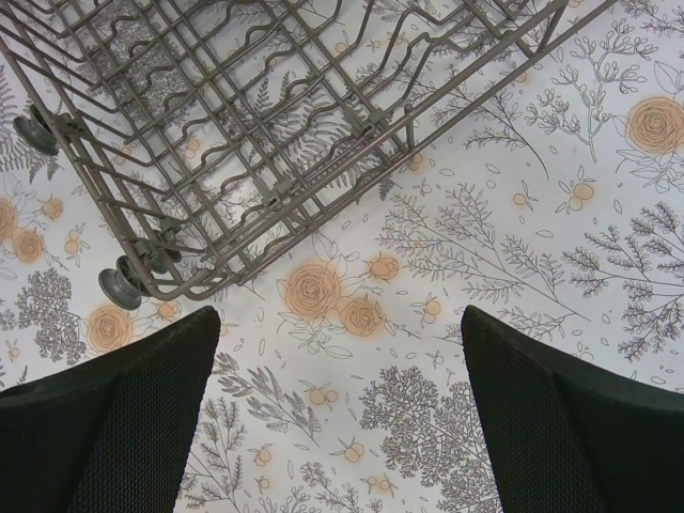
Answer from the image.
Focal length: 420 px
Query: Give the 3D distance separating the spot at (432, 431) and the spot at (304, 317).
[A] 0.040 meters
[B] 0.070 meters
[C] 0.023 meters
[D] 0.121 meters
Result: D
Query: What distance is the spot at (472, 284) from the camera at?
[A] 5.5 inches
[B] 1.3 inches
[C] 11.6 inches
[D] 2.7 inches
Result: C
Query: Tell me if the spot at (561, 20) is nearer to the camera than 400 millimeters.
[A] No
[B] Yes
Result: B
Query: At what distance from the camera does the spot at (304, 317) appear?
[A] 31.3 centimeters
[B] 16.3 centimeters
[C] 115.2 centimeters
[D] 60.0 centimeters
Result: A
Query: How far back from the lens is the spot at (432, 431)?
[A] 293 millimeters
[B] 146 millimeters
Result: A
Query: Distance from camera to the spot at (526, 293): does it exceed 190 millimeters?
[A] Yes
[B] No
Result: A
